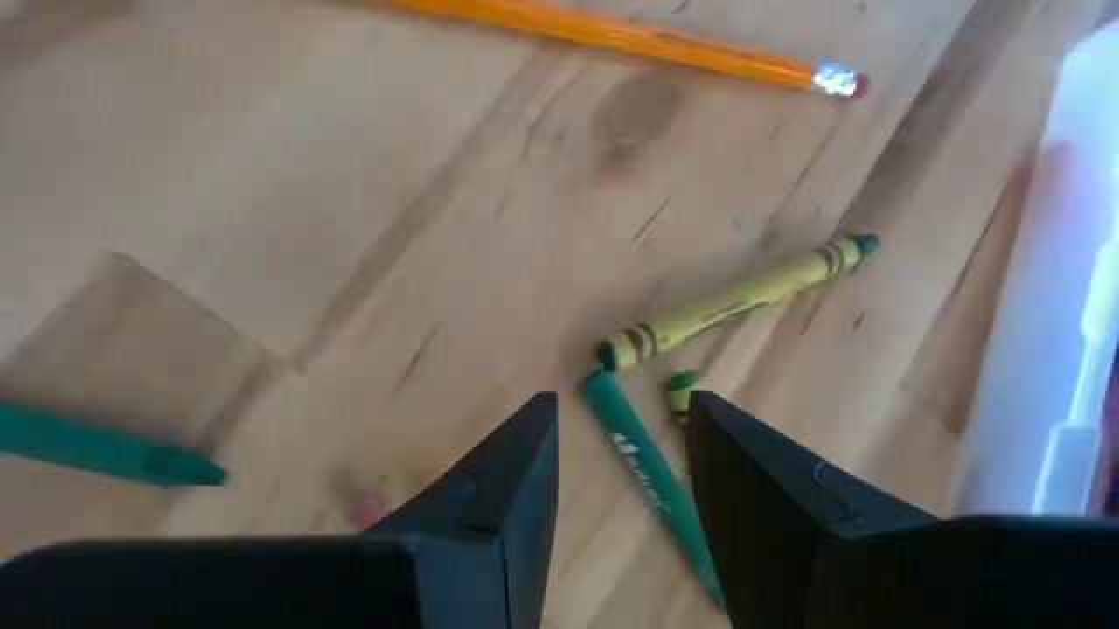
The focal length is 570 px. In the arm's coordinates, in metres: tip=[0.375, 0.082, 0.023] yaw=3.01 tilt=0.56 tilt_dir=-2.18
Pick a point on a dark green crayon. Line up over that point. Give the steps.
Dark green crayon: pixel (646, 476)
Spot straight below the gripper: (580, 408)
Gap right in the image ≈ 0.017 m
Gap up in the image ≈ -0.018 m
Image right, in the arm's axes = (cos(yaw), sin(yaw)) = (cos(3.01), sin(3.01)) = (-0.991, 0.131)
Image up, in the arm's axes = (-sin(yaw), cos(yaw)) = (-0.131, -0.991)
Move = gap right × image right + gap up × image up = 0.017 × (-0.991, 0.131) + (-0.018) × (-0.131, -0.991) = (-0.014, 0.020) m
Goal = tip + move = (0.375, 0.082) + (-0.014, 0.020) = (0.361, 0.102) m
Distance to move = √((-0.014)² + 0.020²) = 0.024 m
Lined up to begin with (within 0.02 m)? 0.024 ≥ 0.02, so no
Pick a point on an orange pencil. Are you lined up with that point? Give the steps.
Orange pencil: pixel (602, 28)
Spot straight below the gripper: (580, 408)
Gap right in the image ≈ 0.004 m
Gap up in the image ≈ 0.095 m
Image right, in the arm's axes = (cos(yaw), sin(yaw)) = (cos(3.01), sin(3.01)) = (-0.991, 0.131)
Image up, in the arm's axes = (-sin(yaw), cos(yaw)) = (-0.131, -0.991)
Move = gap right × image right + gap up × image up = 0.004 × (-0.991, 0.131) + 0.095 × (-0.131, -0.991) = (-0.016, -0.094) m
Goal = tip + move = (0.375, 0.082) + (-0.016, -0.094) = (0.359, -0.012) m
Distance to move = √((-0.016)² + (-0.094)²) = 0.095 m
Lined up (within 0.02 m)? 0.095 ≥ 0.02, so no
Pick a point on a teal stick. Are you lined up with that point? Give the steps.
Teal stick: pixel (105, 448)
Spot straight below the gripper: (580, 408)
Gap right in the image ≈ -0.096 m
Gap up in the image ≈ -0.008 m
Image right, in the arm's axes = (cos(yaw), sin(yaw)) = (cos(3.01), sin(3.01)) = (-0.991, 0.131)
Image up, in the arm's axes = (-sin(yaw), cos(yaw)) = (-0.131, -0.991)
Move = gap right × image right + gap up × image up = -0.096 × (-0.991, 0.131) + (-0.008) × (-0.131, -0.991) = (0.096, -0.005) m
Goal = tip + move = (0.375, 0.082) + (0.096, -0.005) = (0.471, 0.077) m
Distance to move = √(0.096² + (-0.005)²) = 0.096 m
Lined up (within 0.02 m)? 0.096 ≥ 0.02, so no
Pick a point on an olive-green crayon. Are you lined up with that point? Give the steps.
Olive-green crayon: pixel (743, 301)
Spot straight below the gripper: (580, 408)
Gap right in the image ≈ 0.046 m
Gap up in the image ≈ 0.027 m
Image right, in the arm's axes = (cos(yaw), sin(yaw)) = (cos(3.01), sin(3.01)) = (-0.991, 0.131)
Image up, in the arm's axes = (-sin(yaw), cos(yaw)) = (-0.131, -0.991)
Move = gap right × image right + gap up × image up = 0.046 × (-0.991, 0.131) + 0.027 × (-0.131, -0.991) = (-0.049, -0.021) m
Goal = tip + move = (0.375, 0.082) + (-0.049, -0.021) = (0.326, 0.061) m
Distance to move = √((-0.049)² + (-0.021)²) = 0.053 m
Lined up (within 0.02 m)? 0.053 ≥ 0.02, so no
